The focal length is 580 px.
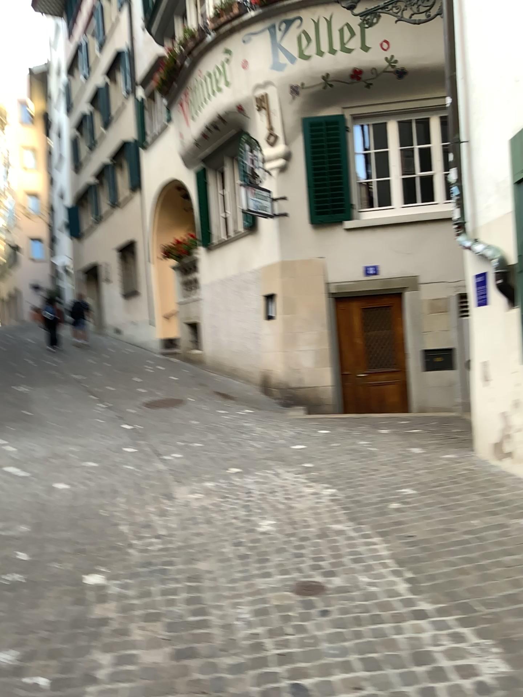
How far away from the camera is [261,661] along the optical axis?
91.7 inches

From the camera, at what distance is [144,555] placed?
133 inches

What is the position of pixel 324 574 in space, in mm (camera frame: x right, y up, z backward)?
(327, -1198, -2990)

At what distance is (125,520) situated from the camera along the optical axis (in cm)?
397

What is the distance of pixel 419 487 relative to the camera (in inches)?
171

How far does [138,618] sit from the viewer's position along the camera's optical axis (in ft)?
8.79

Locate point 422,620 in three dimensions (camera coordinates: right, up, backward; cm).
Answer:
(69, -119, -247)

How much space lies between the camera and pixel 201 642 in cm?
247

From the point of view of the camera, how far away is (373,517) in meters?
3.77

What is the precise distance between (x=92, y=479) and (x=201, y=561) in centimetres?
186

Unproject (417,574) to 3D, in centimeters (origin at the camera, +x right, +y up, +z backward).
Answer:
(78, -116, -289)

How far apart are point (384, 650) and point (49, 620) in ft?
4.93

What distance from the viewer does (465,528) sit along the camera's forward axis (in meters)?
3.44

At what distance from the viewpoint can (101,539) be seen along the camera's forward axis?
3654 mm
